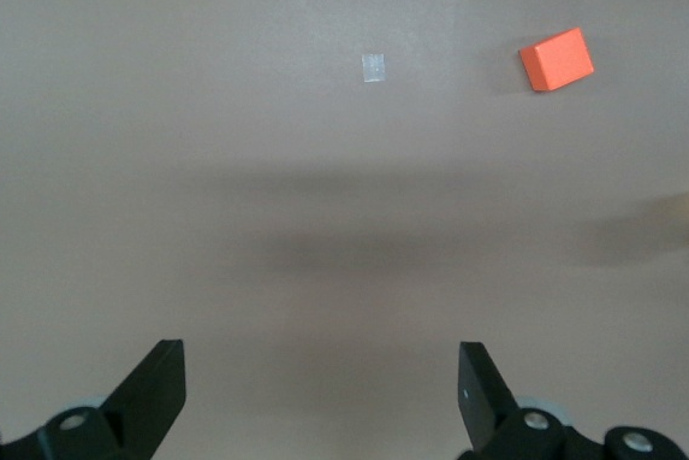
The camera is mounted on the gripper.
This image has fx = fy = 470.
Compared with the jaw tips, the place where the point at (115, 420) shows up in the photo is lower.
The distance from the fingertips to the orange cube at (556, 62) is 42.1 cm.
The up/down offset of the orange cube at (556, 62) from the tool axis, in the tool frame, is 15.1 cm up.
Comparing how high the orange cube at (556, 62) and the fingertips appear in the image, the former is higher.
